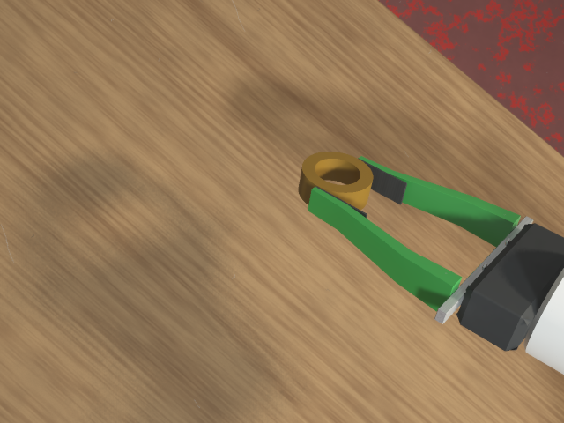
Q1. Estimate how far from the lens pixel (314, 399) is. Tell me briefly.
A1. About 666 mm from the camera.

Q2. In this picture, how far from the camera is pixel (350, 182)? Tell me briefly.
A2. Maybe 536 mm.

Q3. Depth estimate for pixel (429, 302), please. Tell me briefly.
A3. 450 mm, roughly.

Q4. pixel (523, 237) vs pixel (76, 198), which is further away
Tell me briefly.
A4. I think pixel (76, 198).

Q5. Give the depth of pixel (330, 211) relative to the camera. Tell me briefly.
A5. Somewhere near 493 mm.

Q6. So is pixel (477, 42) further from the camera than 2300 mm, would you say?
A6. No.

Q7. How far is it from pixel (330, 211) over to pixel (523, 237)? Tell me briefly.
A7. Looks like 123 mm.

